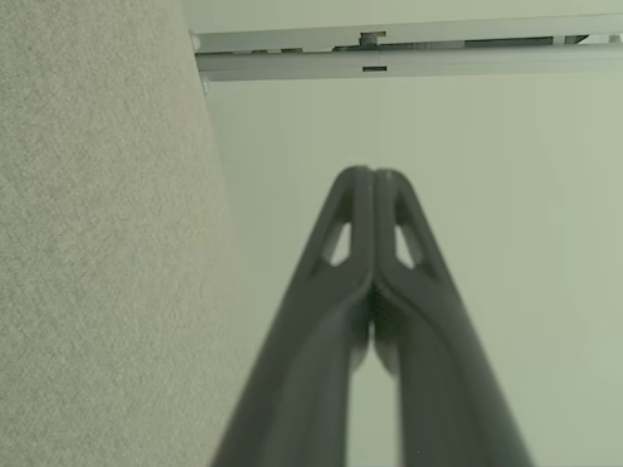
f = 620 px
[request] what is distance of the spot at pixel [9, 337] to the camera
Tell me briefly.
[reply] 9.7 inches, roughly.
[request] what is distance of the spot at pixel [130, 453] to the camera
Tell me briefly.
[reply] 13.7 inches, roughly.
[request] what is distance of the spot at pixel [611, 290] to the camera
Tell me briefly.
[reply] 40.6 inches, roughly.
[request] what is distance of the spot at pixel [478, 248] to the camera
Tell me briefly.
[reply] 40.0 inches, roughly.
[request] what is distance of the spot at pixel [178, 195] to the camera
Tell me briefly.
[reply] 16.0 inches, roughly.
[request] what is distance of the spot at pixel [590, 388] to the camera
Tell me briefly.
[reply] 47.0 inches, roughly.
